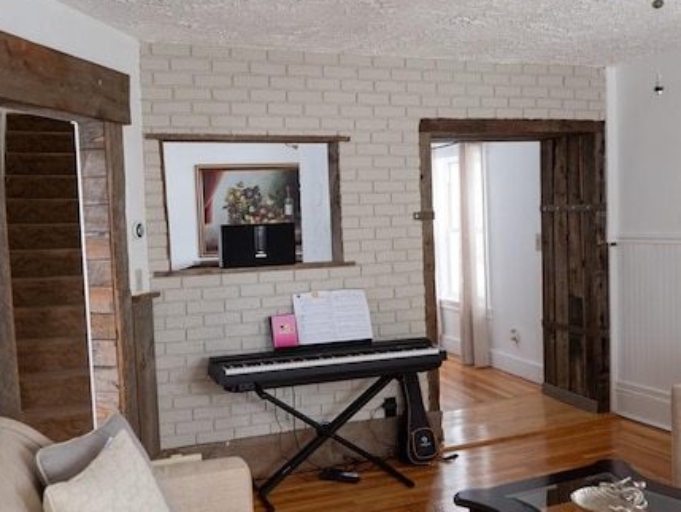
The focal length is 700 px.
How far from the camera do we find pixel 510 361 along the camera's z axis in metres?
6.11

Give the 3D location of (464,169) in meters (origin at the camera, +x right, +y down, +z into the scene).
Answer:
(1.13, -0.79, 6.41)

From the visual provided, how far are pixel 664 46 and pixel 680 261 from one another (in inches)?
51.1

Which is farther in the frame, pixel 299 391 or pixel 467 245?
pixel 467 245

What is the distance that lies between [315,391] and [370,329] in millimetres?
481

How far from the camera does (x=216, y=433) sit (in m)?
3.88

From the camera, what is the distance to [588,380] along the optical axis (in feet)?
16.1

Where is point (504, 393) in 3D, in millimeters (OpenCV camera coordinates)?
(1283, 1078, 5501)

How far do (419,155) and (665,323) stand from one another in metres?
1.90

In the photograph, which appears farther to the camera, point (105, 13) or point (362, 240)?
point (362, 240)

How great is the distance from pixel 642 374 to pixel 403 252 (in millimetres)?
1846

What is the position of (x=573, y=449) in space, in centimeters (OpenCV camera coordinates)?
(140, 115, 419)

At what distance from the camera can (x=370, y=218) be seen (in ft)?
13.7

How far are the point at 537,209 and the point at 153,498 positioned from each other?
432 centimetres

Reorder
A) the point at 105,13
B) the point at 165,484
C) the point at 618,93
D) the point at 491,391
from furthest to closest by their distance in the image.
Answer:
1. the point at 491,391
2. the point at 618,93
3. the point at 105,13
4. the point at 165,484

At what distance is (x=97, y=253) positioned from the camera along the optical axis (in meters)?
3.37

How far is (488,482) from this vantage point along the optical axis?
3.75 metres

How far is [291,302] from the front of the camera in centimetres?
401

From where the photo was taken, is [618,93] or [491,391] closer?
[618,93]

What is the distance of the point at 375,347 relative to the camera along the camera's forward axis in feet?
12.7

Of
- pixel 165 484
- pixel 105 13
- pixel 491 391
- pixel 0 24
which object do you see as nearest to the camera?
pixel 165 484

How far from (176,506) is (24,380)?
2.38 meters

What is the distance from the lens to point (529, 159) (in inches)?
219
